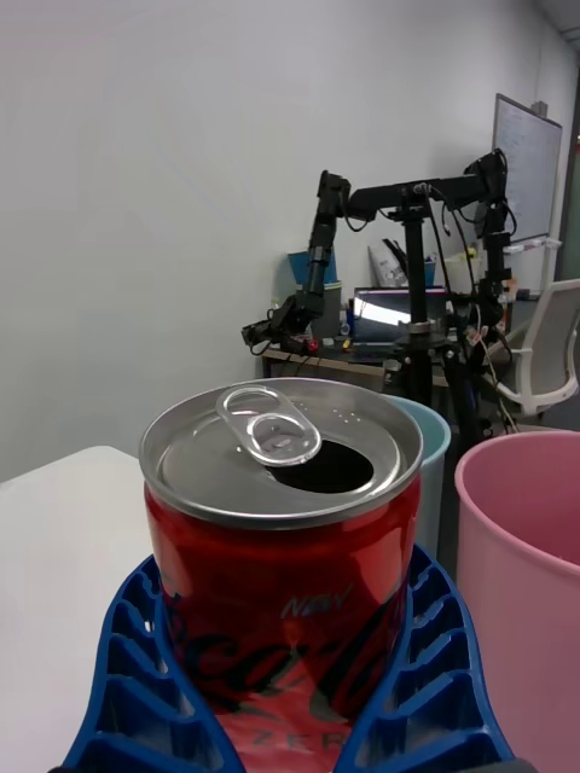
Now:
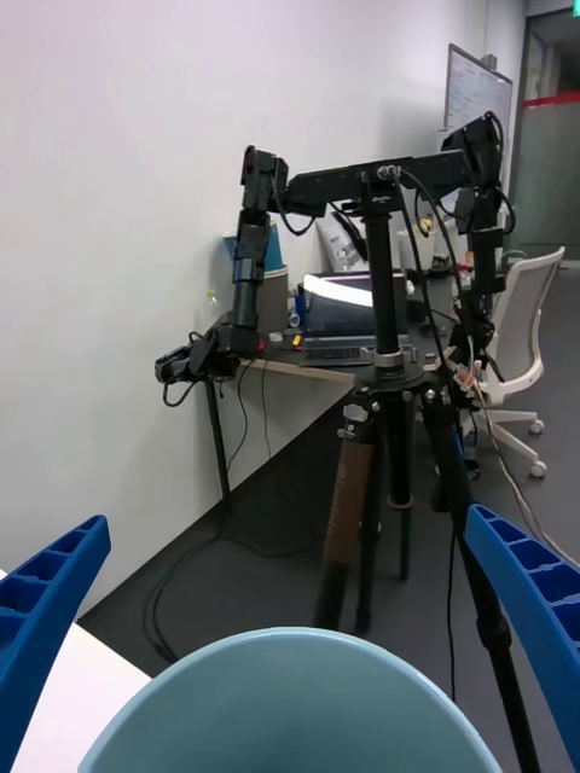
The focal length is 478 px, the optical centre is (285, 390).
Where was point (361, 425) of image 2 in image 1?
[396, 374]
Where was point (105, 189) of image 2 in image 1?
[197, 209]
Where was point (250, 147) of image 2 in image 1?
[324, 171]
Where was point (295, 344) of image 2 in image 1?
[345, 347]
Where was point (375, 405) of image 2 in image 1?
[407, 359]
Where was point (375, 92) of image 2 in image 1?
[426, 135]
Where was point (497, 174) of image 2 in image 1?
[503, 191]
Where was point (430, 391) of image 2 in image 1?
[450, 352]
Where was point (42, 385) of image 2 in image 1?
[136, 364]
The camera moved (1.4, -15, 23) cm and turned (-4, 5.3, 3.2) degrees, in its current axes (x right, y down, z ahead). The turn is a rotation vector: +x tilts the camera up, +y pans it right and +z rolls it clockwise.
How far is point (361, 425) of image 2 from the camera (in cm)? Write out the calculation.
Match in image 1: (396, 374)
Lens distortion: small
With the camera's turn undone = (396, 374) rotated by (4, -5.3, -3.2) degrees = (349, 336)
Disparity in y = 336 - 425 = -89 px
Pixels from centre = 336 - 390 = -54 px
Depth = (focal length * move down - pixels from centre * move ahead) / disparity = (478 * (-15) - (-54) * 23) / (-89) = (-7170 - (-1242)) / (-89) = -5928 / (-89) = 66.6 cm
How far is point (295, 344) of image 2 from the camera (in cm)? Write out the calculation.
Match in image 1: (345, 347)
Lens distortion: small
With the camera's turn undone = (345, 347) rotated by (4, -5.3, -3.2) degrees = (297, 311)
Disparity in y = 311 - 344 = -33 px
Pixels from centre = 311 - 390 = -79 px
Depth = (focal length * move down - pixels from centre * move ahead) / disparity = (478 * (-15) - (-79) * 23) / (-33) = (-7170 - (-1817)) / (-33) = -5353 / (-33) = 162.2 cm
